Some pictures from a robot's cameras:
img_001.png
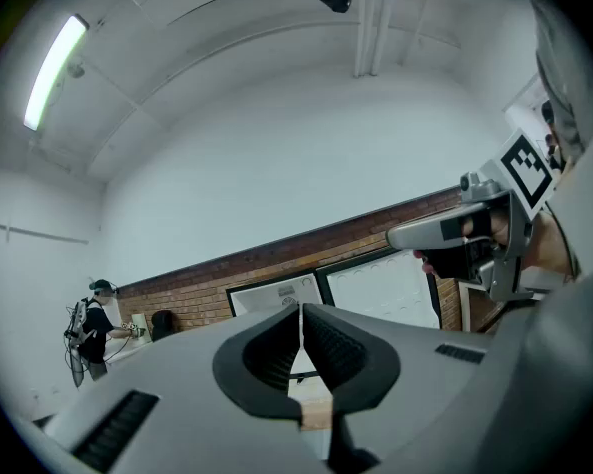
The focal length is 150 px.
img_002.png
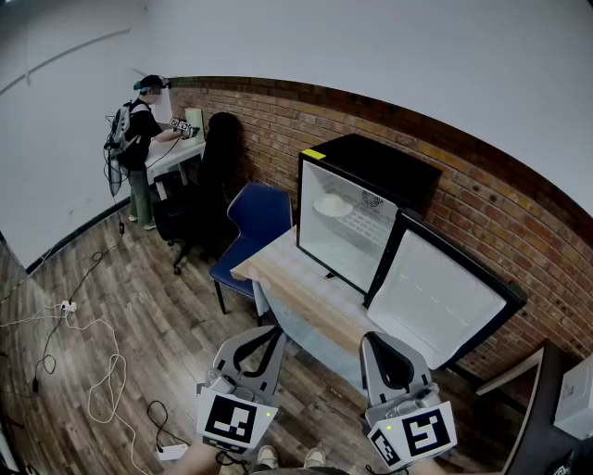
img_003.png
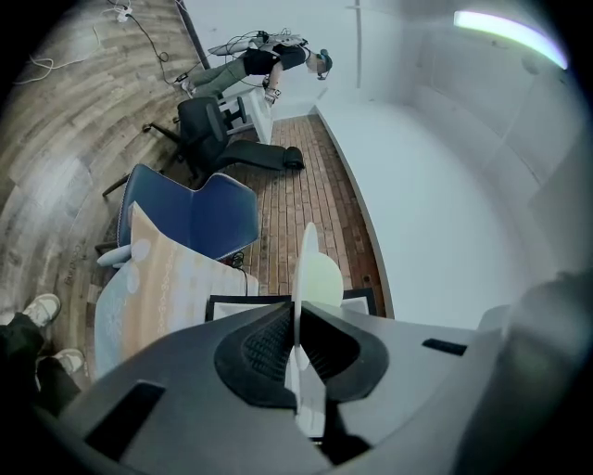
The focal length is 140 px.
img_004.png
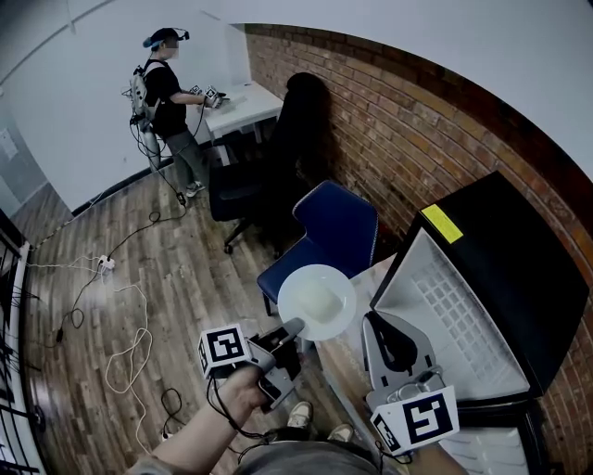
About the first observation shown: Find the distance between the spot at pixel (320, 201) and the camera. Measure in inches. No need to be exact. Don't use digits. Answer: thirty-five inches
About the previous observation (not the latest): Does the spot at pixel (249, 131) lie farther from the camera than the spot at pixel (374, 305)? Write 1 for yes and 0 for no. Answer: 1
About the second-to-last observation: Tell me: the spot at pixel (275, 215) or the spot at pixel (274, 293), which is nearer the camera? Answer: the spot at pixel (274, 293)
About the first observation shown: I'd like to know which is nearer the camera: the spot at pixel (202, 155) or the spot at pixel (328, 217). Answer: the spot at pixel (328, 217)
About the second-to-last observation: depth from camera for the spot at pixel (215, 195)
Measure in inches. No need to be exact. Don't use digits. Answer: twenty-seven inches
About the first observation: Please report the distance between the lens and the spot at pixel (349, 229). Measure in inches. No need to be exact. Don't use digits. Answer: thirty-eight inches
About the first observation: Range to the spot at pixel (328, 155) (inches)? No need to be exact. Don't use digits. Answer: thirty-six inches
